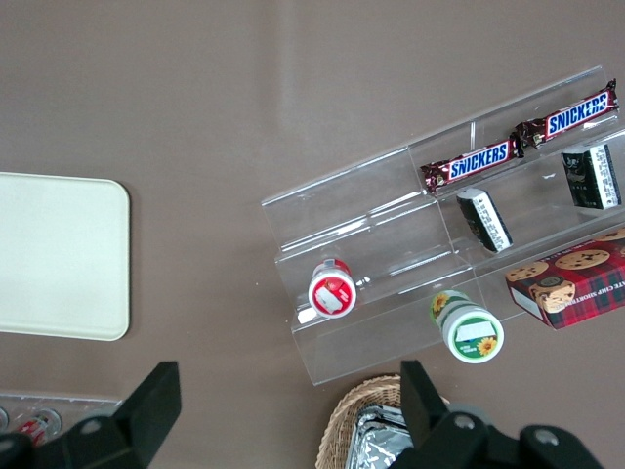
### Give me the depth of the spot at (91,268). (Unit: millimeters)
Its depth is about 610 mm.

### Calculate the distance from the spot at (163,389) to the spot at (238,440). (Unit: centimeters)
~59.3 cm

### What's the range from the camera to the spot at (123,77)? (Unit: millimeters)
568 mm, roughly.

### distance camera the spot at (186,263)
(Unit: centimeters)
59.9 cm from the camera.

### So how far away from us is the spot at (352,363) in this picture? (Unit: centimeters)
About 51.2 cm from the camera.

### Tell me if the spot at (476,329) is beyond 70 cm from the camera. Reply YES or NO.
NO

